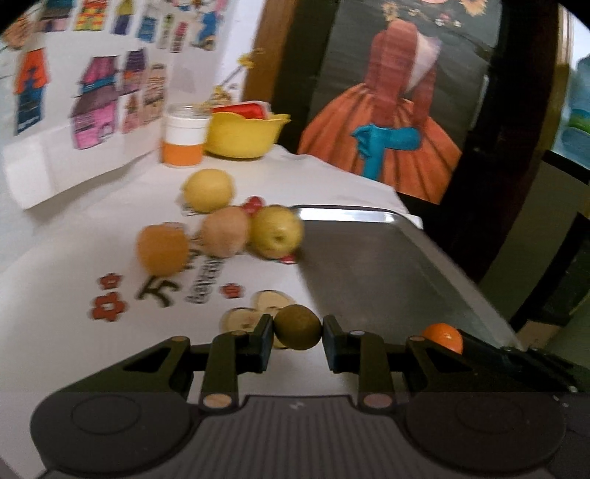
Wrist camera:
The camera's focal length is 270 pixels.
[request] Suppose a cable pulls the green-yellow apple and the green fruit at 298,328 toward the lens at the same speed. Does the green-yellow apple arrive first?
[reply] no
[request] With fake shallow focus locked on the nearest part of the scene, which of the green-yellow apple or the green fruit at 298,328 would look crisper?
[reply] the green fruit
